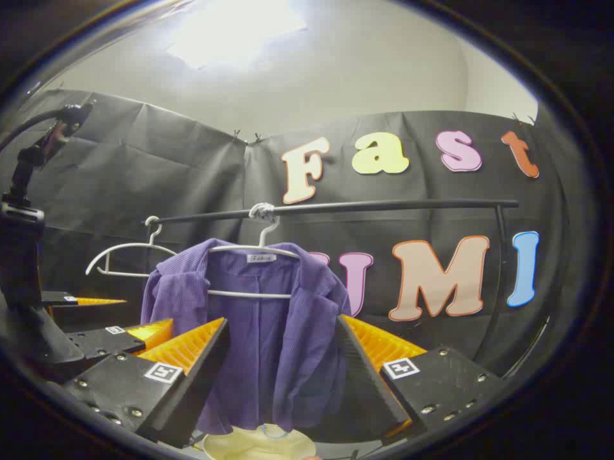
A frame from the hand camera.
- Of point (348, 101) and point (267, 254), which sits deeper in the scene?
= point (348, 101)
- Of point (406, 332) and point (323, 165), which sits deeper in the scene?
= point (323, 165)
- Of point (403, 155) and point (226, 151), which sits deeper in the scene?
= point (226, 151)
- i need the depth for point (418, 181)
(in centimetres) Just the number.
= 66.2
